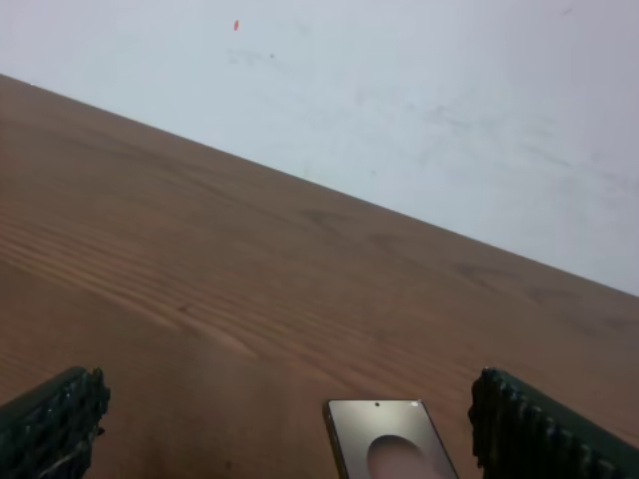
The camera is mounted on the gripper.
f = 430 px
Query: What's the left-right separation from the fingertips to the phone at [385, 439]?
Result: 6.2 centimeters to the right.
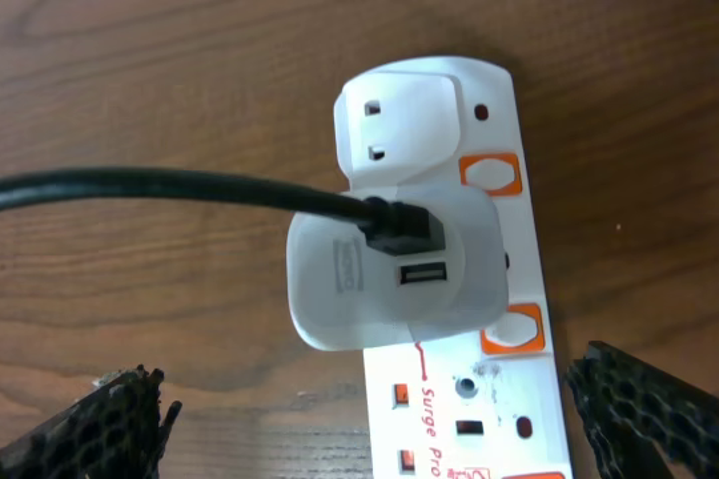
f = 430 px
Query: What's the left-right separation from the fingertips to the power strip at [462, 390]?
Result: 3.8 centimeters to the right.
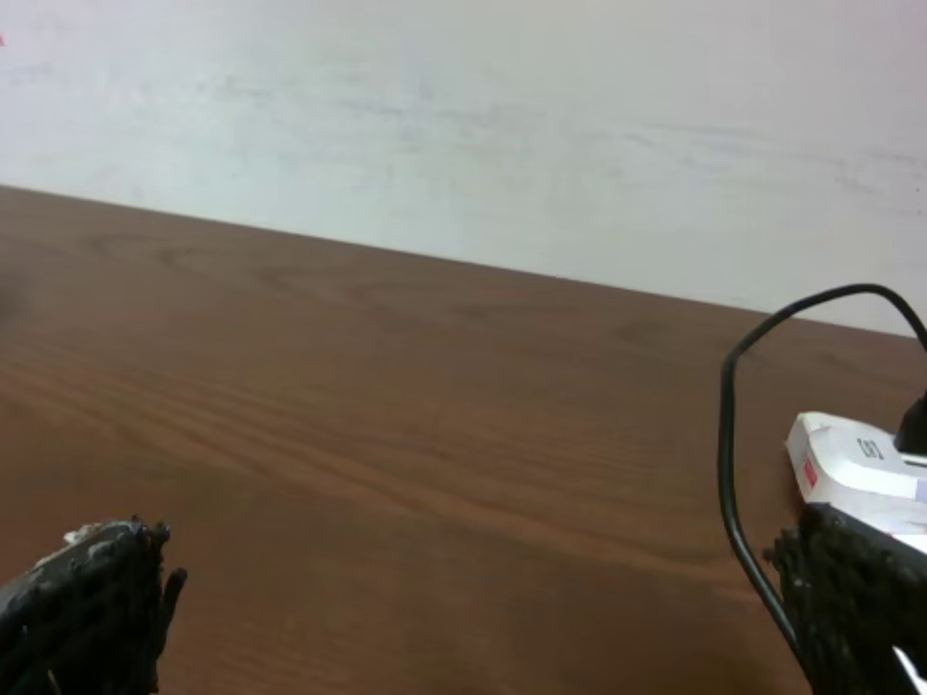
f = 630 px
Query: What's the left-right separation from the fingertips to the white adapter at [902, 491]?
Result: 22.0 centimeters to the right.
